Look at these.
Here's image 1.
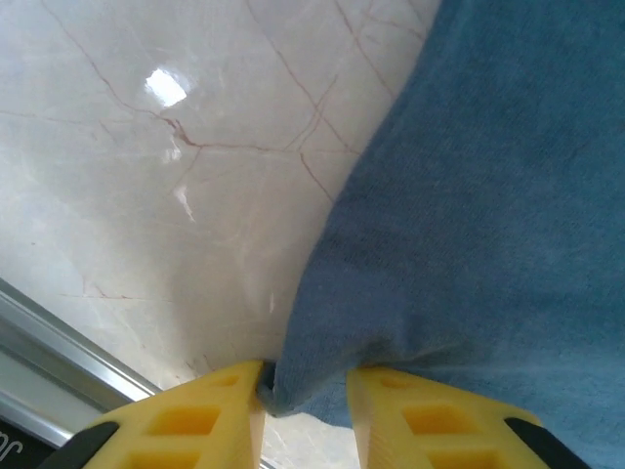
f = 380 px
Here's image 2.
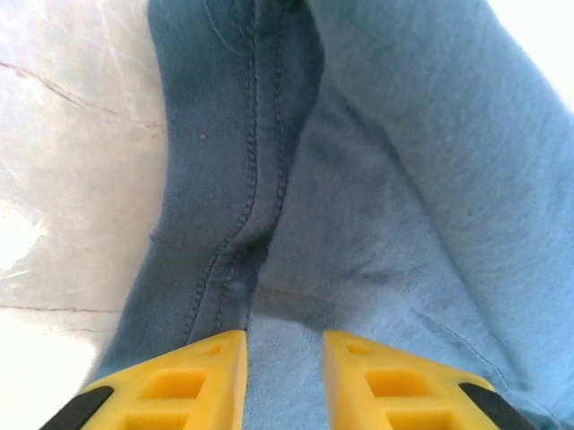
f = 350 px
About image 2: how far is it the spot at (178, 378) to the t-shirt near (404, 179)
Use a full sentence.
Measured point to point, the spot at (178, 378) and the t-shirt near (404, 179) are 7.7 centimetres apart.
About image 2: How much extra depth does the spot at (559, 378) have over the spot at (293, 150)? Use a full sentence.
The distance from the camera to the spot at (559, 378) exceeds that to the spot at (293, 150) by 5.4 centimetres.
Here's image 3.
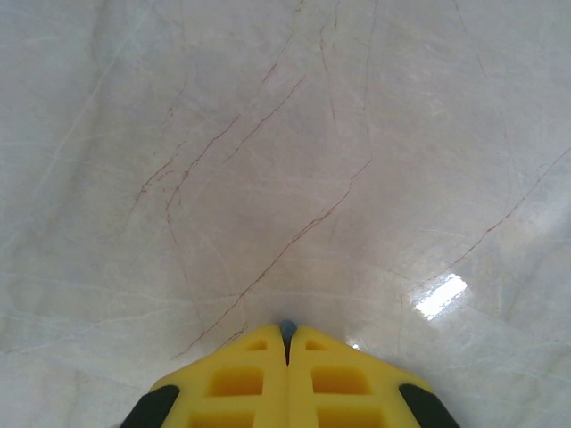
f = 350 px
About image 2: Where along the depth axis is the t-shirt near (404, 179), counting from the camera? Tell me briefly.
The depth of the t-shirt near (404, 179) is 10.1 centimetres.
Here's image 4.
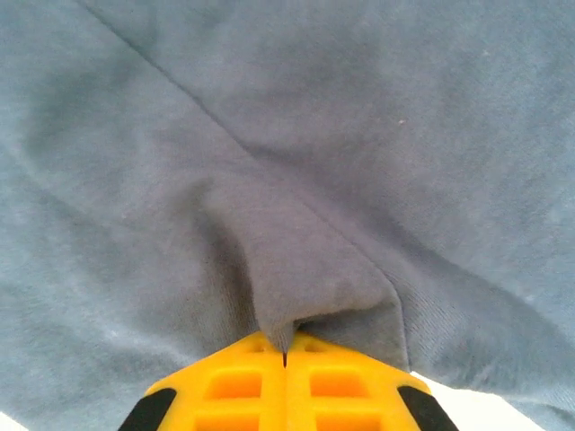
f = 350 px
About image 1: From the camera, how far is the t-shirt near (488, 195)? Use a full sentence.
Along the camera's viewing axis, the t-shirt near (488, 195) is 6.4 centimetres out.
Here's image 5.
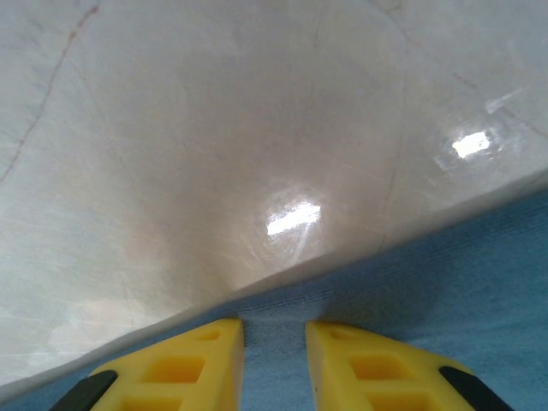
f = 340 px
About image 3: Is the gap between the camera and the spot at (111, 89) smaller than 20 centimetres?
Yes
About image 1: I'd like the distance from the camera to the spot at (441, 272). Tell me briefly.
The spot at (441, 272) sits 7.0 centimetres from the camera.
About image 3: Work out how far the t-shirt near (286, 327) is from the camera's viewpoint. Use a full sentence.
The t-shirt near (286, 327) lies at roughly 9.3 centimetres from the camera.
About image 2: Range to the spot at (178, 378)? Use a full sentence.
Seen from the camera, the spot at (178, 378) lies at a depth of 7.1 centimetres.
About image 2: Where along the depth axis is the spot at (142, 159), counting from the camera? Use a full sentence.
Looking through the camera, the spot at (142, 159) is about 7.9 centimetres away.
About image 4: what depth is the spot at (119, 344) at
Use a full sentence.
Relative to the camera, the spot at (119, 344) sits at a depth of 9.9 centimetres.
